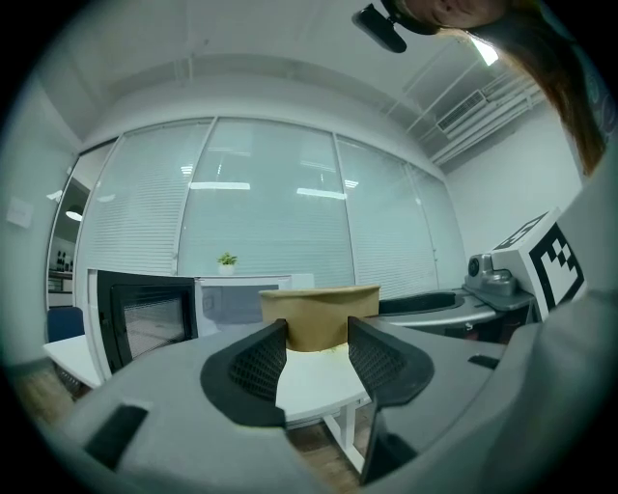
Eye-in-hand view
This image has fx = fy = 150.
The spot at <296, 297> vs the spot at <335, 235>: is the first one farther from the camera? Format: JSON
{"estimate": false}
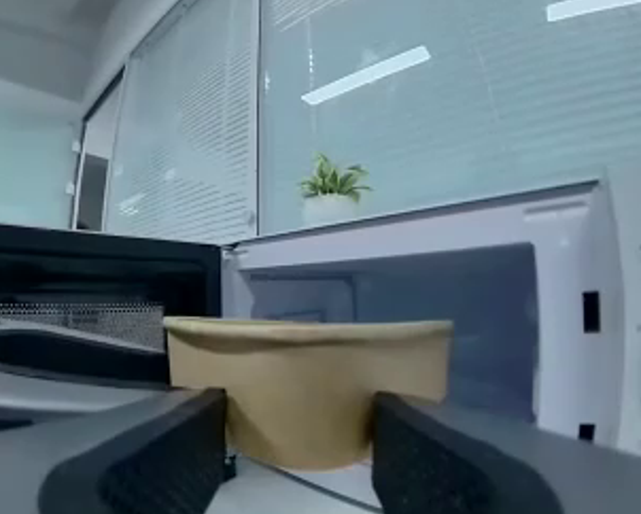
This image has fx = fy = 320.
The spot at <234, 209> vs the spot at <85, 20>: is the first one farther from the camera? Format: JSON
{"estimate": false}
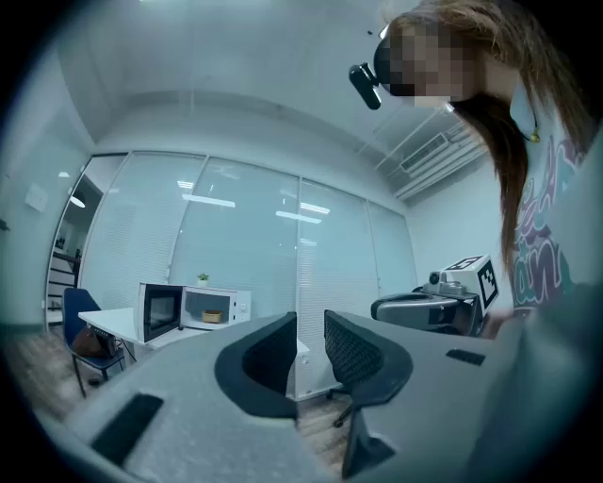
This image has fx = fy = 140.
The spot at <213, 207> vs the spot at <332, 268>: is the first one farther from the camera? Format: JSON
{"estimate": false}
